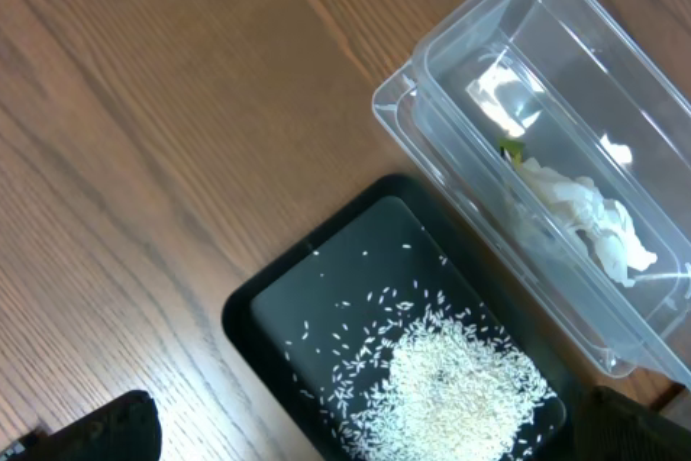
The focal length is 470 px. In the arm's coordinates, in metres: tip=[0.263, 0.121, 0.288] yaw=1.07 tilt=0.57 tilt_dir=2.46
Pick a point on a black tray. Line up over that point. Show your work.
Black tray: pixel (323, 274)
Where the gripper would land: (318, 326)
Offset right in the image ≈ 0.003 m
Offset up in the image ≈ 0.042 m
Image right, in the arm's axes = (cos(yaw), sin(yaw)) = (cos(1.07), sin(1.07)) = (0.480, 0.877)
Image up, in the arm's axes = (-sin(yaw), cos(yaw)) = (-0.877, 0.480)
Move = offset right × image right + offset up × image up = 0.003 × (0.480, 0.877) + 0.042 × (-0.877, 0.480) = (-0.035, 0.023) m
Target = tip + move = (0.263, 0.121) + (-0.035, 0.023) = (0.228, 0.144) m
Length of the move = √((-0.035)² + 0.023²) = 0.042 m
Lined up to begin with (within 0.02 m)? 0.042 ≥ 0.02, so no
